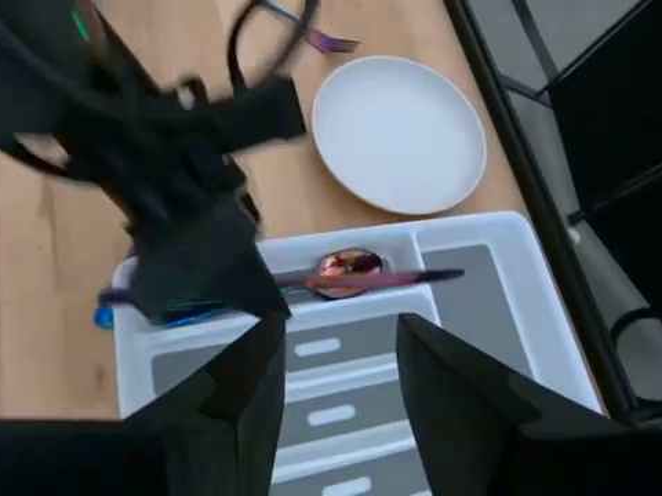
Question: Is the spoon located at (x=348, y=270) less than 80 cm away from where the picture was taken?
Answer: Yep.

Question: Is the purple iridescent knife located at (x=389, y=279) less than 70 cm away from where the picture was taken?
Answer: Yep.

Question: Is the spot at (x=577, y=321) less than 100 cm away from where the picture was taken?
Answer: Yep.

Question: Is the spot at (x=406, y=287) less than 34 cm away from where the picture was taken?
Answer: Nope.

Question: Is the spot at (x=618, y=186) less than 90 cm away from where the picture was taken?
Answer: Nope.

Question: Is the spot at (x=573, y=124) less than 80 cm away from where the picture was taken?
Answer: Nope.

